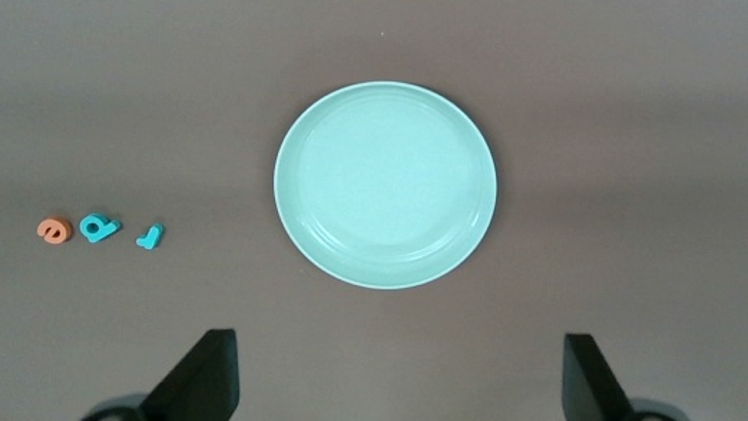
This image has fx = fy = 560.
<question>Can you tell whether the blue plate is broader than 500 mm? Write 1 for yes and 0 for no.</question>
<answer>0</answer>
